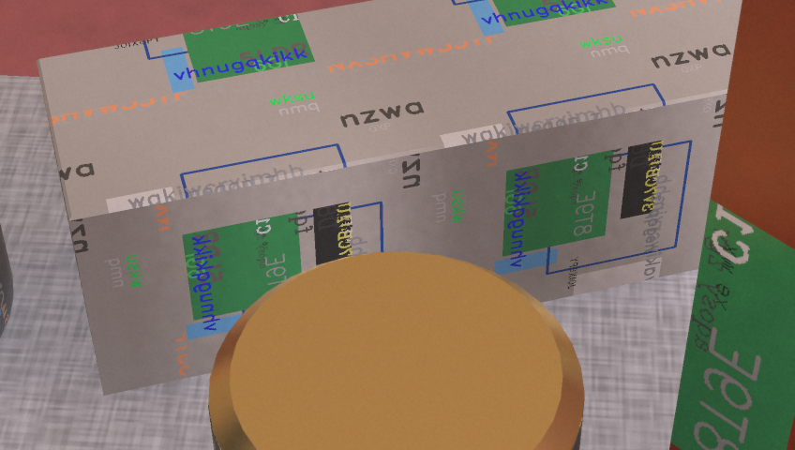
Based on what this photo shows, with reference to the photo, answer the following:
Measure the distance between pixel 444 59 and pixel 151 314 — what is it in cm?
10.1

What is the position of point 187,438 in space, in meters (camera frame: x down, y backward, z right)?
(0.055, -0.451, -0.055)

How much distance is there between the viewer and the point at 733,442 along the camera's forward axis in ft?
1.09

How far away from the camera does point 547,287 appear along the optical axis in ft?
1.57

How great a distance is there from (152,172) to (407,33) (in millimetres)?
83

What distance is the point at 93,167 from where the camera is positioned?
427mm

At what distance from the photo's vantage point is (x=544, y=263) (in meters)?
0.47

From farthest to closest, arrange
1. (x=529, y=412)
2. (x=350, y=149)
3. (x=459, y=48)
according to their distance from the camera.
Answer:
(x=459, y=48), (x=350, y=149), (x=529, y=412)

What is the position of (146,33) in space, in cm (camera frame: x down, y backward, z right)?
(-21.4, -194.3, -28.0)

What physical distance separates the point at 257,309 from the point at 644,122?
164mm

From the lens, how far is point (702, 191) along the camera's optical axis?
1.542 ft

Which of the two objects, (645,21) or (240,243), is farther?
(645,21)

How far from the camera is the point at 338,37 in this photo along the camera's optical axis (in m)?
0.46

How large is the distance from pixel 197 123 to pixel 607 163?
10.7cm

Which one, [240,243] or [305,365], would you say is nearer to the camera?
[305,365]

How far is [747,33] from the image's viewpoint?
27.2cm

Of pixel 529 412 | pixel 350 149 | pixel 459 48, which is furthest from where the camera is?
pixel 459 48

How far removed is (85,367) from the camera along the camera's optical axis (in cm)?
46.9

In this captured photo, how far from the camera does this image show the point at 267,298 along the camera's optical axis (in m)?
0.32

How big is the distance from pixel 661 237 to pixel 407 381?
19.2 centimetres

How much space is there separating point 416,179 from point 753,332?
0.472 ft

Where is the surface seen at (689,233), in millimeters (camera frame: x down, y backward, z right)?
(2, -480, 81)
